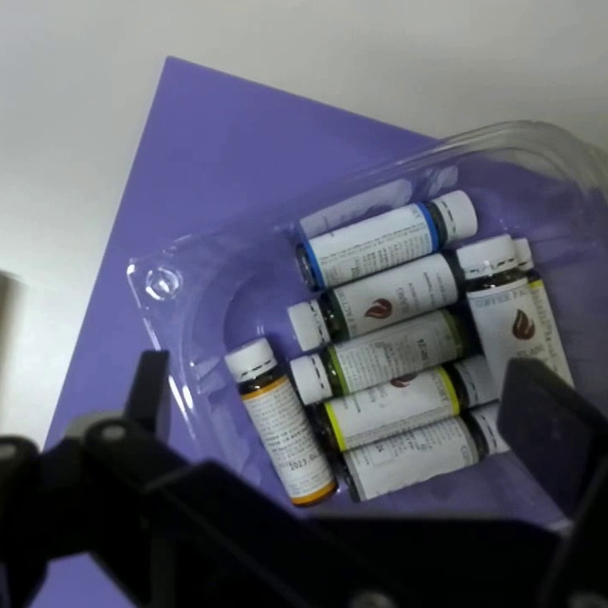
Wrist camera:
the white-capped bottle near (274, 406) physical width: 24 mm
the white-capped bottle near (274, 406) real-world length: 78 mm
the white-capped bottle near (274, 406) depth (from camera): 281 mm
